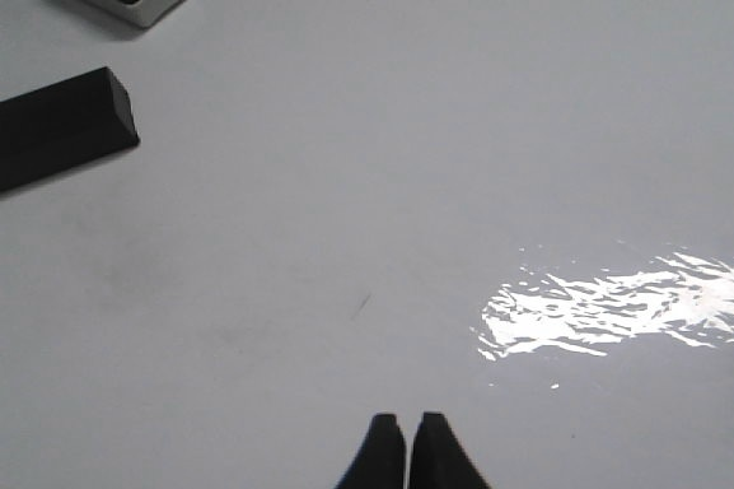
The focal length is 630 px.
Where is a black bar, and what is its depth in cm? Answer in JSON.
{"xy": [64, 125], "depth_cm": 39.6}
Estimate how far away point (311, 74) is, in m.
0.427
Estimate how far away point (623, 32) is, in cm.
41.3
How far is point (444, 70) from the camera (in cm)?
41.5
